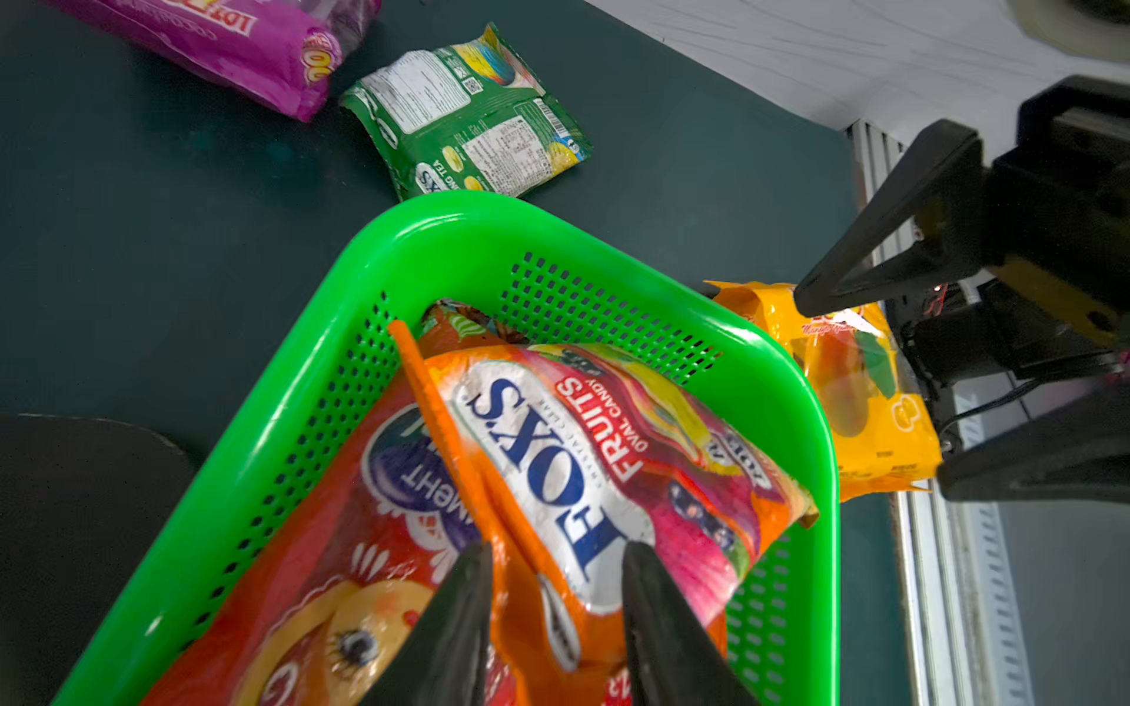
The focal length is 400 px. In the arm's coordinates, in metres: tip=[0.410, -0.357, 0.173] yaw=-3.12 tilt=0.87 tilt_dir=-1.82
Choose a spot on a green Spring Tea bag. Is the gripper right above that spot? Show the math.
Green Spring Tea bag: at (465, 115)
Spot straight below the gripper: (527, 551)
Gap right in the image ≈ -0.031 m
Gap up in the image ≈ 0.257 m
Image right, in the arm's axes = (cos(yaw), sin(yaw)) = (cos(-3.12), sin(-3.12)) = (-1.000, -0.022)
Image up, in the arm's axes = (-sin(yaw), cos(yaw)) = (0.022, -1.000)
Move = gap right × image right + gap up × image up = -0.031 × (-1.000, -0.022) + 0.257 × (0.022, -1.000) = (0.037, -0.256) m
New position = tip + move = (0.410, -0.357) + (0.037, -0.256) = (0.447, -0.613) m
Length of the move = √(0.037² + (-0.256)²) = 0.259 m
Lined up (within 0.02 m)? 0.259 ≥ 0.02, so no
